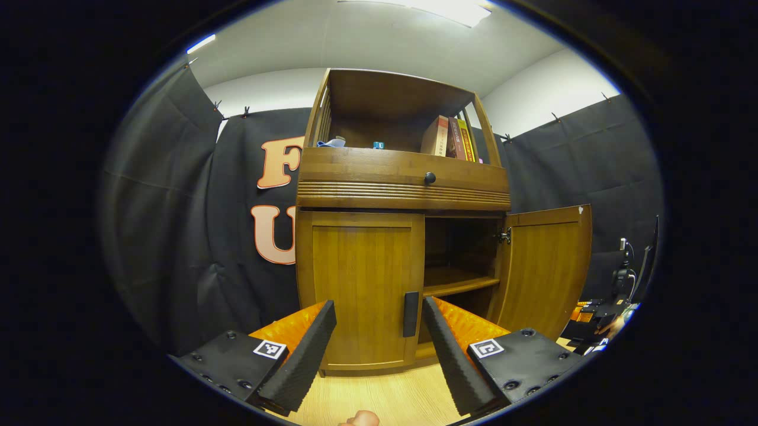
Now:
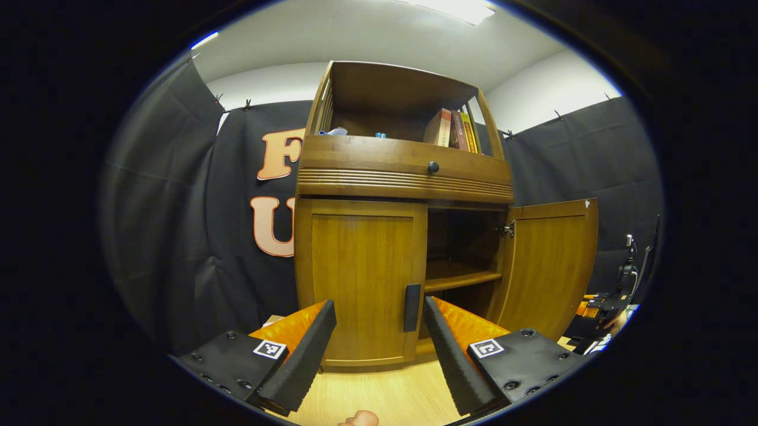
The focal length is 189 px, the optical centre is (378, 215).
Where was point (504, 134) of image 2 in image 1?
[502, 137]
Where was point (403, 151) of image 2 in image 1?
[400, 162]
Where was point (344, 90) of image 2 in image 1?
[341, 98]
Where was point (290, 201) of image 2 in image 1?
[290, 210]
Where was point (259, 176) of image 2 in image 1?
[259, 185]
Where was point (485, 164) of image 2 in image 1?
[481, 172]
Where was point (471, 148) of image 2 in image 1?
[468, 155]
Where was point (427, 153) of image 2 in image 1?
[424, 163]
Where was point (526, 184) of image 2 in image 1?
[524, 188]
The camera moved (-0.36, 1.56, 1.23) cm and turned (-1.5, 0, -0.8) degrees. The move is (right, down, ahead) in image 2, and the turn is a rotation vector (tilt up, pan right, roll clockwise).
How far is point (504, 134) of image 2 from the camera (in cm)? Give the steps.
In image 1: (502, 137)
Lens distortion: too large to triangulate
Depth by eye ≈ 120.2 cm
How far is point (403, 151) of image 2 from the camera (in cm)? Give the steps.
In image 1: (400, 162)
Lens distortion: too large to triangulate
Depth by eye ≈ 40.6 cm
